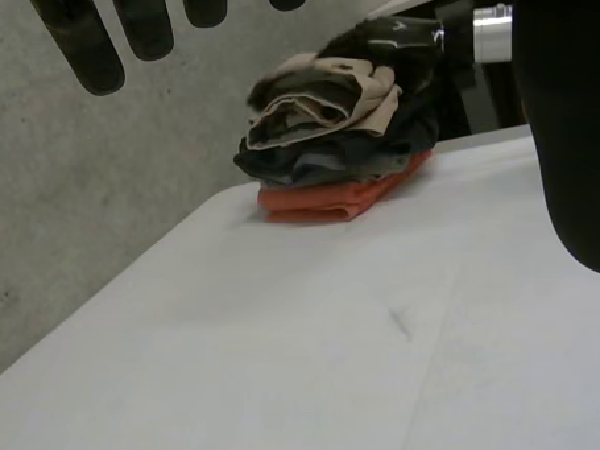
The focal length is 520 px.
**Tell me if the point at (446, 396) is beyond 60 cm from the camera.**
no

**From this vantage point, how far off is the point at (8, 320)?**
approx. 66.5 cm

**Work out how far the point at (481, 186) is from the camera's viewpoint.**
approx. 59.1 cm

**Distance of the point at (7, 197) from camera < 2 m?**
yes

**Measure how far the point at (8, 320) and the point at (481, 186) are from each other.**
approx. 60.9 cm

